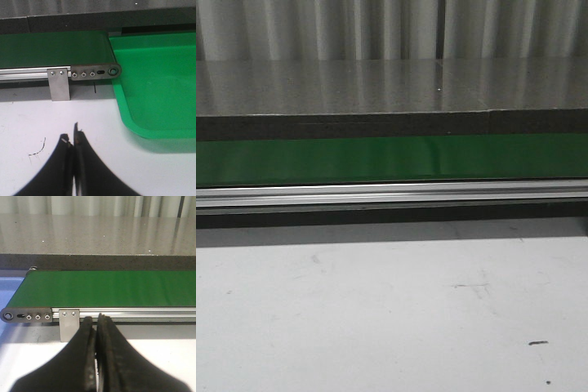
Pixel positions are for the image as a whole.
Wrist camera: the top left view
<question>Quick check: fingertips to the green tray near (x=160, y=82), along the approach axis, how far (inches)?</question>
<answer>10.8 inches or so.</answer>
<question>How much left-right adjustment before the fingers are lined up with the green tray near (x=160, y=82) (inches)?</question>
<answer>Around 6.7 inches right.</answer>
